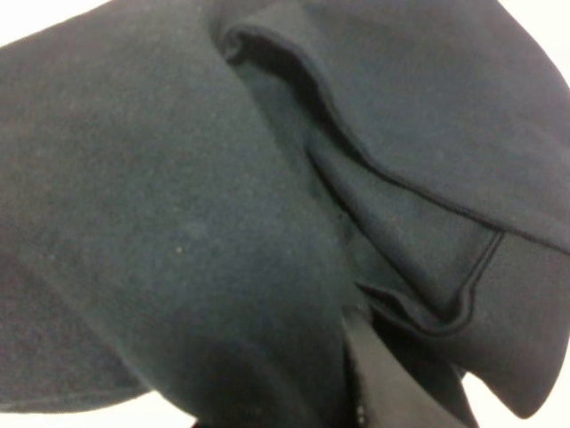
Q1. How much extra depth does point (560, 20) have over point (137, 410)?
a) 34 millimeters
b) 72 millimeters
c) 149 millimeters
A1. c

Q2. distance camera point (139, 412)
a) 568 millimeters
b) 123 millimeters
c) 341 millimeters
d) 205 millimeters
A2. d

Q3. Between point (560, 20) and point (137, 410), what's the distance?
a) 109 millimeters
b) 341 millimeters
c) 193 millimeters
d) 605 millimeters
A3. b

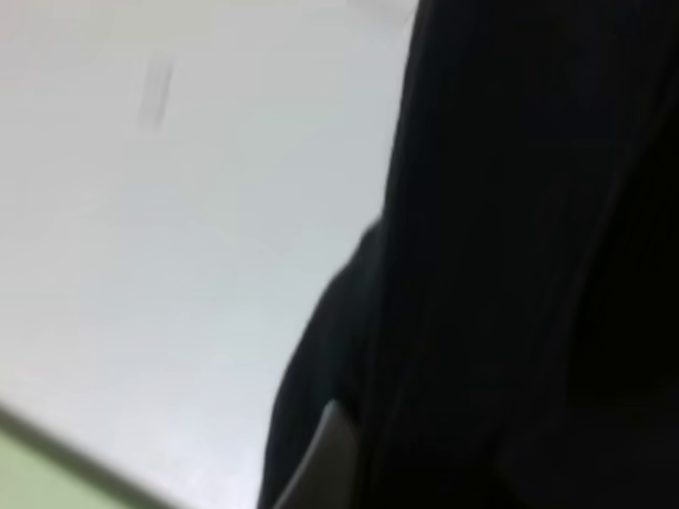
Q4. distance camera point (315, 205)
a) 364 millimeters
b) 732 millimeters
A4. a

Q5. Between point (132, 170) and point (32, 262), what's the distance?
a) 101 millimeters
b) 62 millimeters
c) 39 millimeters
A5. b

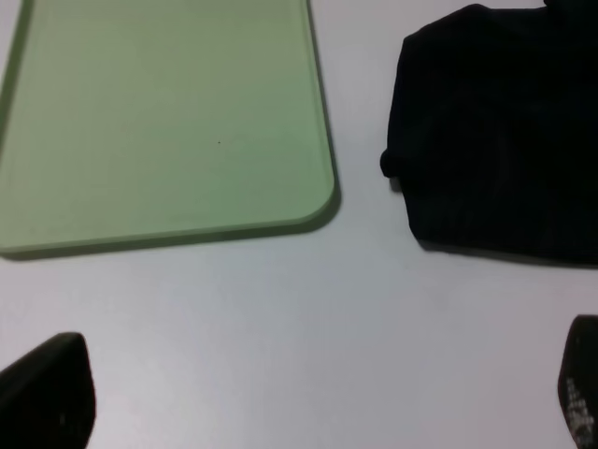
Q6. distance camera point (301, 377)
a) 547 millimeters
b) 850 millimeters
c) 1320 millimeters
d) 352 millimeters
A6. d

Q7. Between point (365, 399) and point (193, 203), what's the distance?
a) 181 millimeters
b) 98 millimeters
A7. a

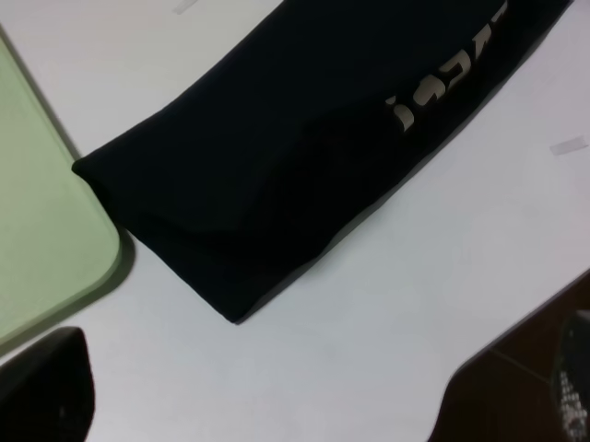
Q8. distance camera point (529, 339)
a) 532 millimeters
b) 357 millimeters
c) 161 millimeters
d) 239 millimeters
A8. b

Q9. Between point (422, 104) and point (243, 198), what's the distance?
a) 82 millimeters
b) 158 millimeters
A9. b

